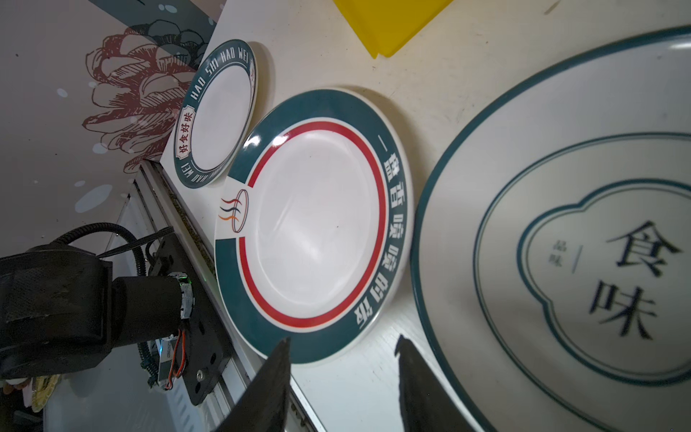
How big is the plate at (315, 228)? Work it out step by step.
Physical size ≈ 18.9 cm
Edges: (307, 362), (320, 89)
Size in the image = sqrt((320 - 307)^2 + (362 - 89)^2) = 273 px
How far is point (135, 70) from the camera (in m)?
0.397
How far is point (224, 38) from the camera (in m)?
0.357
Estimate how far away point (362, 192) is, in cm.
18.5
